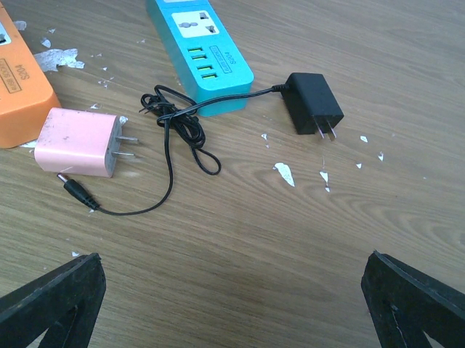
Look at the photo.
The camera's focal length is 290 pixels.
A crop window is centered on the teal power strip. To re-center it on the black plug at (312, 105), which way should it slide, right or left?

right

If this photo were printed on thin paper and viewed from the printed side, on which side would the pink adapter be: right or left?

left

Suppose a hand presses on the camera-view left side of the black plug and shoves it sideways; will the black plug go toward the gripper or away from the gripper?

away from the gripper

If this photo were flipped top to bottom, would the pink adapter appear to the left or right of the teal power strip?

left

